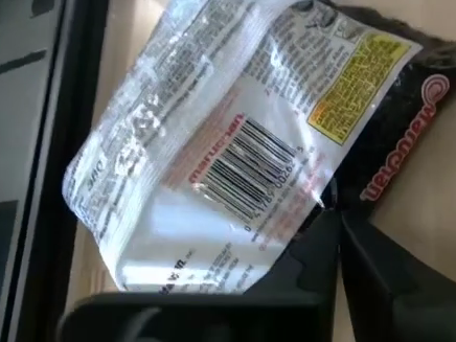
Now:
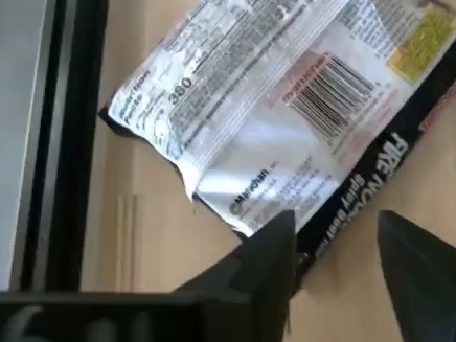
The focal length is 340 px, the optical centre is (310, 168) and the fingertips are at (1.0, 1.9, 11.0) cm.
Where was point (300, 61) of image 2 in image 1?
[206, 129]
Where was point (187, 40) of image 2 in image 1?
[105, 117]
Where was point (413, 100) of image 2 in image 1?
[347, 165]
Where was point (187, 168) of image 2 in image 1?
[106, 258]
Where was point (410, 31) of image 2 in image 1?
[338, 74]
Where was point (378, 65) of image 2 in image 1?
[298, 124]
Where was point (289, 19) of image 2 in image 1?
[190, 82]
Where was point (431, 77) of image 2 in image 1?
[366, 133]
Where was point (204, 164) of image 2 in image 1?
[116, 254]
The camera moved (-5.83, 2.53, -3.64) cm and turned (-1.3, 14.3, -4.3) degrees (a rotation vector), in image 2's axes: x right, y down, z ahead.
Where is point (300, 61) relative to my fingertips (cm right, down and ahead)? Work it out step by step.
Same point in image 1: (206, 129)
Lens distortion: small
Corrected for the turn = (206, 129) rotated by (1.3, -14.3, 4.3) degrees = (107, 104)
Disparity in x = 107 - 300 = -193 px
Pixels from centre = 107 - 310 = -203 px
Depth = (focal length * move right - pixels from centre * move ahead) / disparity = (340 * (-5.83) - (-203) * (-3.64)) / (-193) = (-1982.2 - 738.92) / (-193) = -2721.12 / (-193) = 14.1 cm
Right of the camera = (x - centre x) * depth / focal length = (300 - 310) * 14.1 / 340 = -0.4 cm
Down from the camera = (y - centre y) * depth / focal length = (61 - 168) * 14.1 / 340 = -4.4 cm
From the fingertips = (right, down, depth) - fingertips = (-0.4, -4.4, 14.1) - (1.0, 1.9, 11.0) = (-1.4, -6.3, 3.1) cm
Would closing now pinch that exact spot? no
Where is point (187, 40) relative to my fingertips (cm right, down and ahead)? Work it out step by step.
Same point in image 1: (105, 117)
Lens distortion: small
Corrected for the turn = (105, 117) rotated by (1.3, -14.3, 4.3) degrees = (-30, 75)
Disparity in x = -30 - 187 = -217 px
Pixels from centre = -30 - 310 = -340 px
Depth = (focal length * move right - pixels from centre * move ahead) / disparity = (340 * (-5.83) - (-340) * (-3.64)) / (-217) = (-1982.2 - 1237.6) / (-217) = -3219.8 / (-217) = 14.8 cm
Right of the camera = (x - centre x) * depth / focal length = (187 - 310) * 14.8 / 340 = -5.4 cm
Down from the camera = (y - centre y) * depth / focal length = (40 - 168) * 14.8 / 340 = -5.6 cm
From the fingertips = (right, down, depth) - fingertips = (-5.4, -5.6, 14.8) - (1.0, 1.9, 11.0) = (-6.4, -7.5, 3.8) cm
Would closing now pinch that exact spot? no
